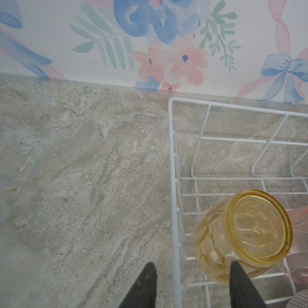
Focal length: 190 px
**Question:** Work out how far the yellow tumbler located at [246, 232] is from the spot at pixel [202, 154].
**Answer:** 18.7 centimetres

**Question:** What's the camera depth reading for the yellow tumbler located at [246, 232]?
**Answer:** 14.8 centimetres

**Question:** For this image, is the camera closer to the spot at pixel [198, 95] or not, when compared with the spot at pixel [234, 156]? True or false?
**Answer:** False

